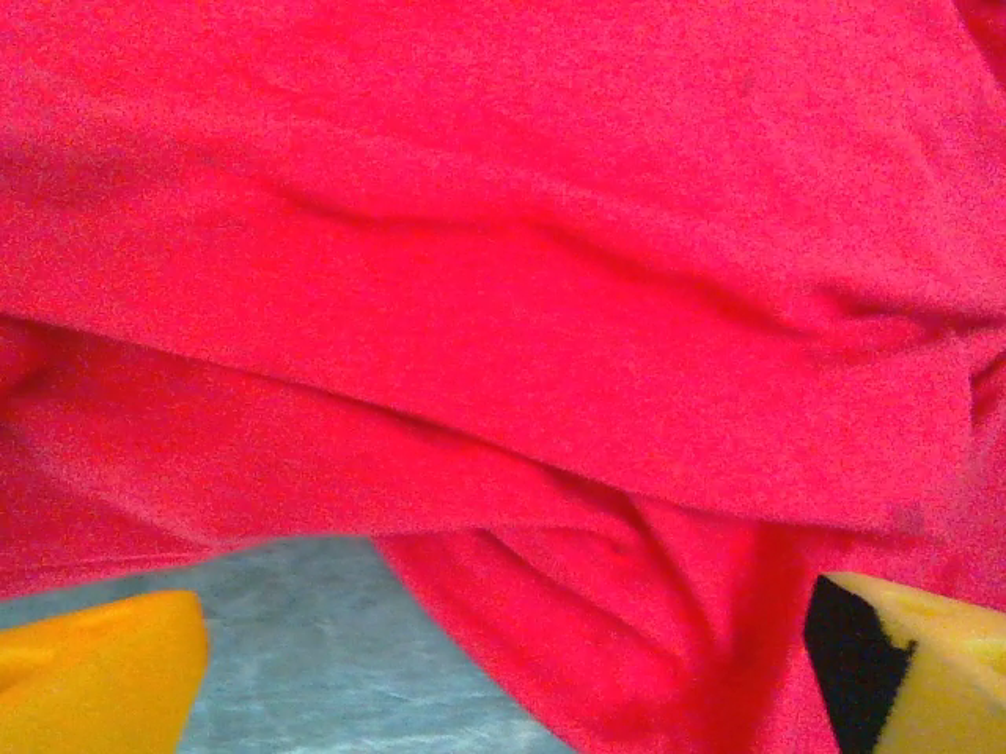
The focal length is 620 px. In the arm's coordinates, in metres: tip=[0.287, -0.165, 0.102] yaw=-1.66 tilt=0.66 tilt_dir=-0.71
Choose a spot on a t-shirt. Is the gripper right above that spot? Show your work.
T-shirt: at (519, 283)
Going straight down, the gripper lands at: (391, 531)
Error right in the image ≈ 0.041 m
Error up in the image ≈ 0.070 m
Image right, in the arm's axes = (cos(yaw), sin(yaw)) = (cos(-1.66), sin(-1.66)) = (-0.089, -0.996)
Image up, in the arm's axes = (-sin(yaw), cos(yaw)) = (0.996, -0.089)
Move = error right · image right + error up · image up = 0.041 · (-0.089, -0.996) + 0.070 · (0.996, -0.089) = (0.066, -0.047) m
New position = tip + move = (0.287, -0.165) + (0.066, -0.047) = (0.353, -0.212) m
Distance to move = √(0.066² + (-0.047)²) = 0.081 m
Lined up (within 0.02 m)? 0.081 ≥ 0.02, so no
